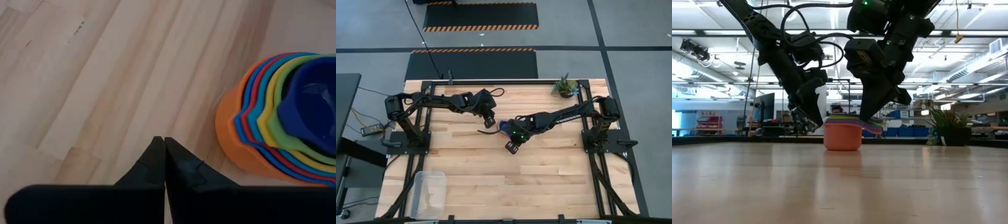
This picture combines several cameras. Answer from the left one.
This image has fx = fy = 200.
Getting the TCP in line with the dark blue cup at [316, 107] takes three inches to the right and one inch up.
